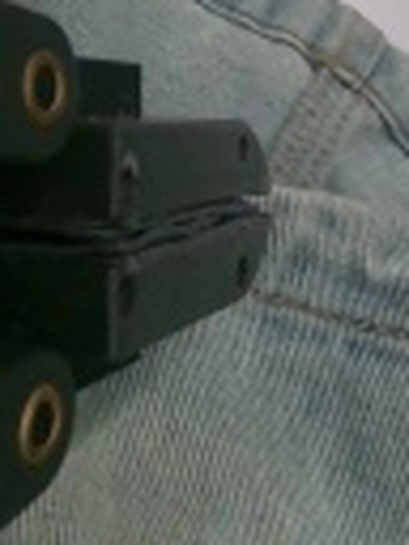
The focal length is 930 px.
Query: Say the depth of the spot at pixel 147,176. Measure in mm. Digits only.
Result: 84
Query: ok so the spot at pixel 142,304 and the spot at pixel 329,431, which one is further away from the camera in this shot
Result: spot at pixel 329,431
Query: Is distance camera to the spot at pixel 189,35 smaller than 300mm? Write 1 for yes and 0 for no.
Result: 1
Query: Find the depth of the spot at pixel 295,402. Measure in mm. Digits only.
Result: 142
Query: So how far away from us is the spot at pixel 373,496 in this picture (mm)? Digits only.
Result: 147
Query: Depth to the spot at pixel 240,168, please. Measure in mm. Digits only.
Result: 114
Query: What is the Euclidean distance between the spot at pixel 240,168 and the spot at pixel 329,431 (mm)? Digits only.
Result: 49
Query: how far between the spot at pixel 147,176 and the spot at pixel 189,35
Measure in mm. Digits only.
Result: 96
